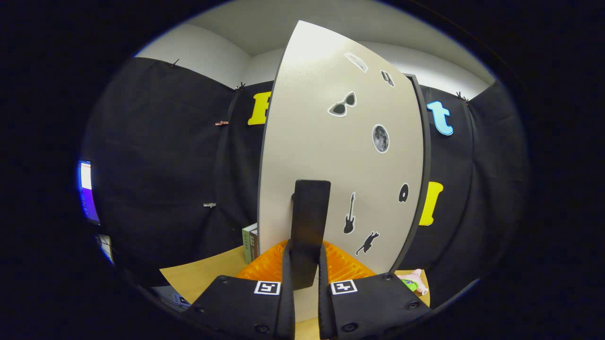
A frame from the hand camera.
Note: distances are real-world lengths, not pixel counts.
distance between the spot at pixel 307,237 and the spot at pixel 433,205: 962 millimeters
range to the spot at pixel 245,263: 655 millimeters
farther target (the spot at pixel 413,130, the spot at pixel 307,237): The spot at pixel 413,130
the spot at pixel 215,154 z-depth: 1023 millimeters
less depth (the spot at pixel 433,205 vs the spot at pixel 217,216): The spot at pixel 433,205
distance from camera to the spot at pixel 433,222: 684 millimeters
